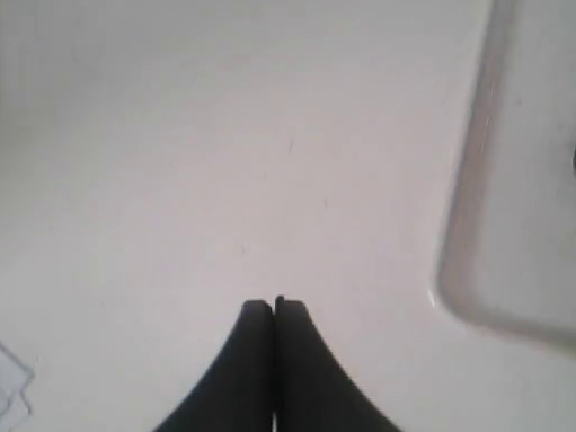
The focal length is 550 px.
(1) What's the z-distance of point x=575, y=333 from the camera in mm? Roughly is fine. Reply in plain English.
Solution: About 322 mm.
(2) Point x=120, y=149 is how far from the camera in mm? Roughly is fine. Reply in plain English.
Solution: Maybe 427 mm.
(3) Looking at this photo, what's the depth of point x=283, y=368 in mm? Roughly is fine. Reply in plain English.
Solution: Maybe 90 mm.
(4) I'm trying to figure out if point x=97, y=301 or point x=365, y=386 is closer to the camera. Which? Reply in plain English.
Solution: Point x=365, y=386, by the look of it.
